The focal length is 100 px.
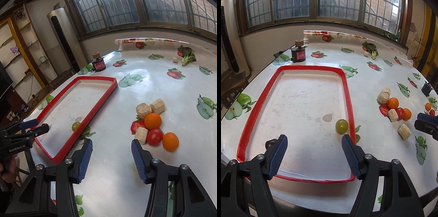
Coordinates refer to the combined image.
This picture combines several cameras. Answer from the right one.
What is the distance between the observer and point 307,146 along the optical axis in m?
0.177

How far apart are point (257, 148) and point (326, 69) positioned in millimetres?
288

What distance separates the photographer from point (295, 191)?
0.391 ft

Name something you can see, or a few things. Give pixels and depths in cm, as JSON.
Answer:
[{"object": "tray", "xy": [346, 87], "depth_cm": 26.1}, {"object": "grape", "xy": [342, 126], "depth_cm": 19.0}]

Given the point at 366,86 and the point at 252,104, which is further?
the point at 366,86

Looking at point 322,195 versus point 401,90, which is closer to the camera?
point 322,195

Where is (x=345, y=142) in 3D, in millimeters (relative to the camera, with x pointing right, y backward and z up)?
(18, -111, -38)

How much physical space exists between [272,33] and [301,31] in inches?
19.09

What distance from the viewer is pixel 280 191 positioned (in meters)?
0.111

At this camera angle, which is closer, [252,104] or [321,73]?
[252,104]

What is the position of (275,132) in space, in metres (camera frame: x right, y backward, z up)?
(-0.107, -0.182, -0.049)

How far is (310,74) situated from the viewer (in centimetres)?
31.7

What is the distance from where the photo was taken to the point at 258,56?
54.38 inches

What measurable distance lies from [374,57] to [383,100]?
0.356m

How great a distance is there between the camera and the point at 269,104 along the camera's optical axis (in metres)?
0.224

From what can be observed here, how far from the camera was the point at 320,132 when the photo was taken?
199 mm

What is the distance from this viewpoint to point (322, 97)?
25.9 cm

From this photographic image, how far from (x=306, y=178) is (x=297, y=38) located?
1592 millimetres
